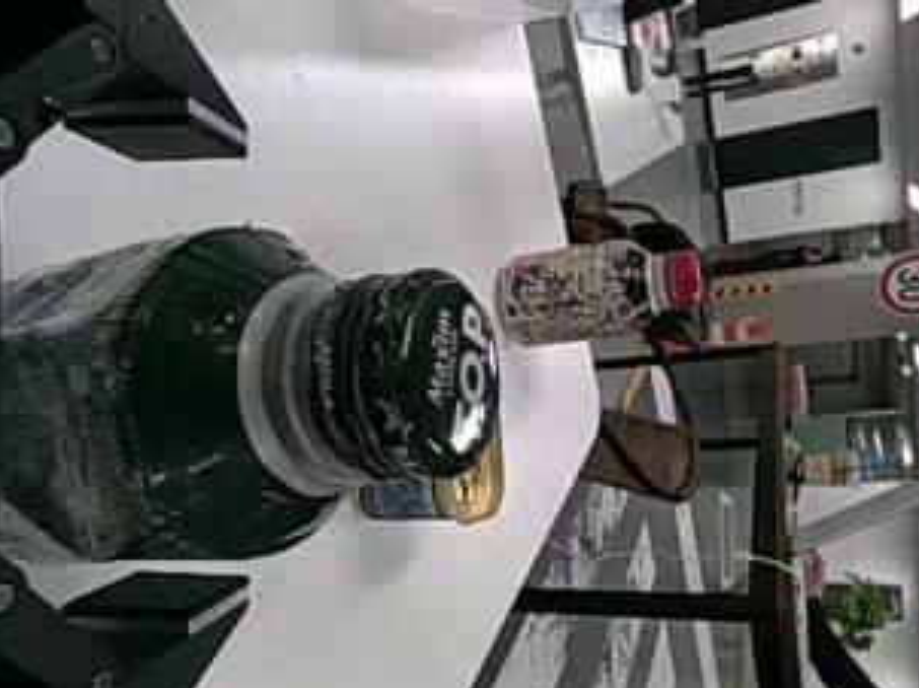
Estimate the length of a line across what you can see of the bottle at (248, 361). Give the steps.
Physical size ≈ 6.2 cm
Edge pixels: (248, 229), (248, 555)
Apparent size = 555 - 229 = 326 px
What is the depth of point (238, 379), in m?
0.108
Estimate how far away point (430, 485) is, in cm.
27.7
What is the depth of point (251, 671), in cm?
23.9
